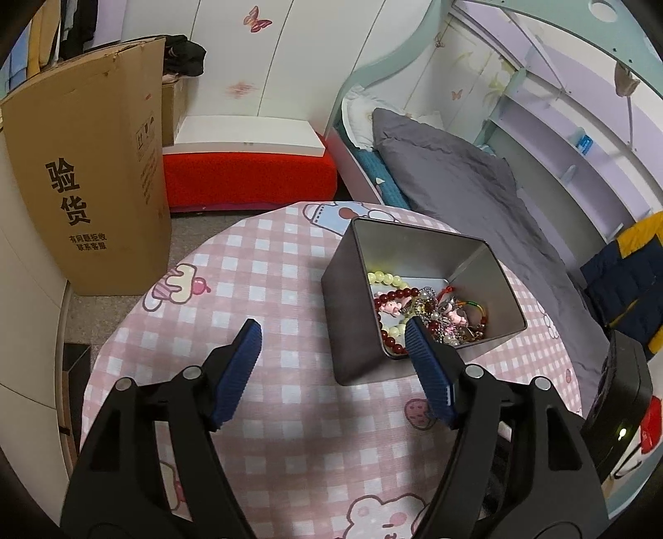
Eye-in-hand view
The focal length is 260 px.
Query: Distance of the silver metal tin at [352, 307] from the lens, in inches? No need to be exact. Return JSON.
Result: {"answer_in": 6}
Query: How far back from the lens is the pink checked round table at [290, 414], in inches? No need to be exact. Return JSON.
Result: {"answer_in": 5}
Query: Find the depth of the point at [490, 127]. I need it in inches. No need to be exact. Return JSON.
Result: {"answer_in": 58}
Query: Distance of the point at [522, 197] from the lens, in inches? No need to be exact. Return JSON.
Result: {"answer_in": 54}
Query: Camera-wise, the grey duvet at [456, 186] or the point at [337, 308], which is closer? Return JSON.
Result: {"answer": "point at [337, 308]"}
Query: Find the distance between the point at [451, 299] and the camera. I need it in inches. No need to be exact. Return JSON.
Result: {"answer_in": 9}
